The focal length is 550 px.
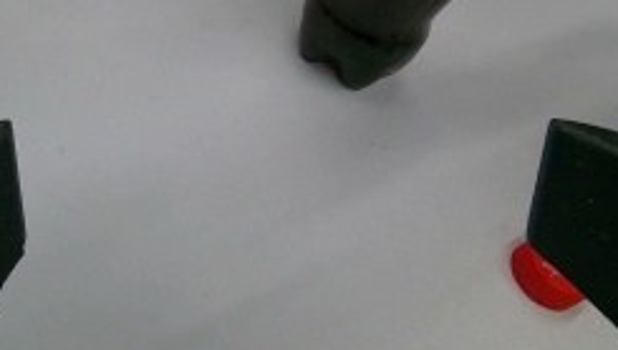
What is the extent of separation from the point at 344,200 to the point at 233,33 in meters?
0.10

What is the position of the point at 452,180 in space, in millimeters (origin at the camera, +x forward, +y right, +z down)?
(267, 66, 2)

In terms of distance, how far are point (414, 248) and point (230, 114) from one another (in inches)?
3.83

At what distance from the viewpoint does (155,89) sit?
0.774 feet

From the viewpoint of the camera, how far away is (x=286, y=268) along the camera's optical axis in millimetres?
211

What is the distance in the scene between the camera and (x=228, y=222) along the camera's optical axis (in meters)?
0.21

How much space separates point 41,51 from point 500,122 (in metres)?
0.23

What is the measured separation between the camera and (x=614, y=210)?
0.08 m

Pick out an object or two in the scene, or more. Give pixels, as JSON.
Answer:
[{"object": "cap", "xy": [543, 280]}]

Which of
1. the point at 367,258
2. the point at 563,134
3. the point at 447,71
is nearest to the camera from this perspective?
the point at 563,134

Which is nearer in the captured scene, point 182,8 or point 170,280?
point 170,280

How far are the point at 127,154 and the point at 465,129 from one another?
0.559 ft

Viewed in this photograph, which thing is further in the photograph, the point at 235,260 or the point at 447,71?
the point at 447,71

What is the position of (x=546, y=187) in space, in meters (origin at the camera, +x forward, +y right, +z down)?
(0.090, 0.036, 0.002)

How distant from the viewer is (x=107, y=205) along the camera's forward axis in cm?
19.9

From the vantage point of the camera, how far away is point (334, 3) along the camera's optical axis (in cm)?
24.4

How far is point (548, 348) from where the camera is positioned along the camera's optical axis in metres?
0.23

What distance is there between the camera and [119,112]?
223 mm
